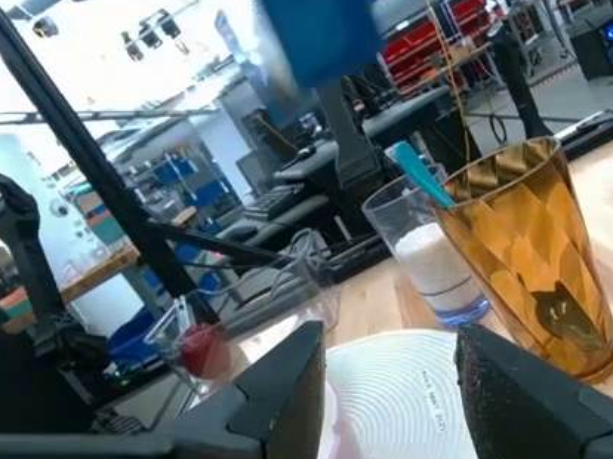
Prompt: What's the tool-frame vertical offset between the gripper's line and the round white placemat at 391,369?
Response: down by 20.7 cm

Prompt: How much more must the gripper move forward for its fingers to be level with the round white placemat at 391,369?
Response: 30.8 cm

Prompt: What's the depth to the amber faceted cup at 513,224?
Response: 28.2 cm

Prompt: How far must I translate sideways so my jaws align with the amber faceted cup at 513,224?
Response: right by 8.4 cm

